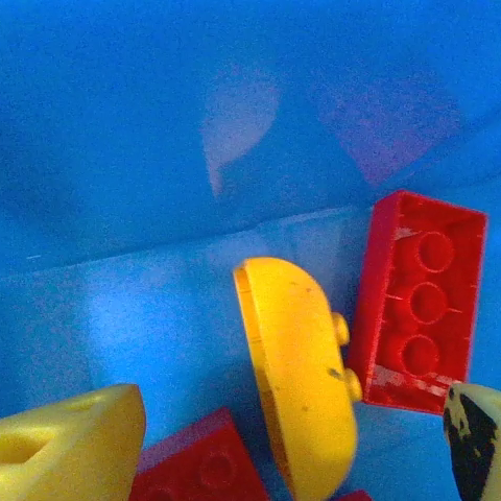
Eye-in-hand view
Q: Suppose the rounded yellow brick @ (293, 365) stays put and the upturned red brick @ (424, 302) gets nudged toward it. Seen from the camera, does the upturned red brick @ (424, 302) slide right or left?
A: Left.
Q: Which side of the upturned red brick @ (424, 302) is the inner side, facing the rounded yellow brick @ (293, 365), in the image, right or left?
A: Left.
